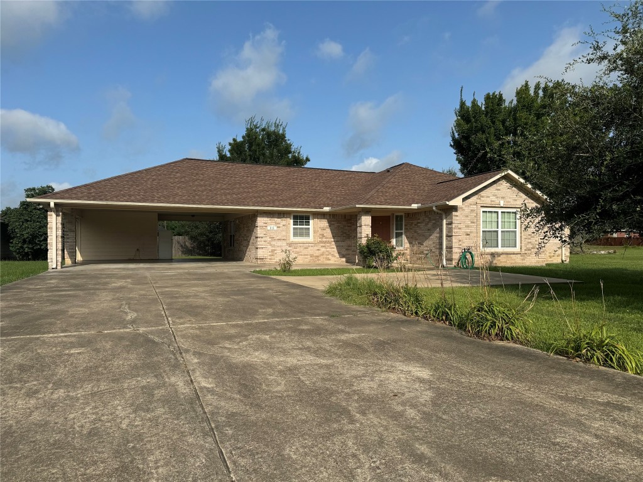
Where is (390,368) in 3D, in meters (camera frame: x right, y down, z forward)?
(0.78, 1.42, 4.88)

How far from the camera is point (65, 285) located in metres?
12.8

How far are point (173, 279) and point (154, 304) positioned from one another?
5.41 m

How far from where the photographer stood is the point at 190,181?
2328 centimetres

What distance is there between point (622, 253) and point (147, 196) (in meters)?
29.1

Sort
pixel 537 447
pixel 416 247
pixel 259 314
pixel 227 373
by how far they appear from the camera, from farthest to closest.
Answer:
1. pixel 416 247
2. pixel 259 314
3. pixel 227 373
4. pixel 537 447

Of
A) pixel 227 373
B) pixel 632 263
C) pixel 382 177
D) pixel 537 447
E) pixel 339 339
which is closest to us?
pixel 537 447

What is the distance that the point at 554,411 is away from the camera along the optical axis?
12.2 feet

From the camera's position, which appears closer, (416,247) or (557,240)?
(416,247)

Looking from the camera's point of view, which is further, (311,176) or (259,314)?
(311,176)

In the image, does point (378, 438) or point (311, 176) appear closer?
point (378, 438)

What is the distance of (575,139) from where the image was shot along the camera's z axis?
9.32 metres

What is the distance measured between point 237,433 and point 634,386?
3.94 meters

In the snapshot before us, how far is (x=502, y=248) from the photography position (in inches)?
792

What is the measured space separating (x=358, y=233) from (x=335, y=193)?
15.6ft

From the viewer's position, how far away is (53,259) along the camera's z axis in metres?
18.9

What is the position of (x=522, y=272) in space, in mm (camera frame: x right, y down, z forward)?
(7432, 1171, 16109)

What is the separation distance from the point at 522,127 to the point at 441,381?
35652 millimetres

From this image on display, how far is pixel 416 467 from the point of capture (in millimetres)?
2801

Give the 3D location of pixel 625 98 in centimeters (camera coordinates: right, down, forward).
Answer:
(605, -284, 868)

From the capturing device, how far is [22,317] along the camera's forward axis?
301 inches

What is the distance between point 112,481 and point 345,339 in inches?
155

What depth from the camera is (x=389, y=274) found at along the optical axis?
1308 centimetres
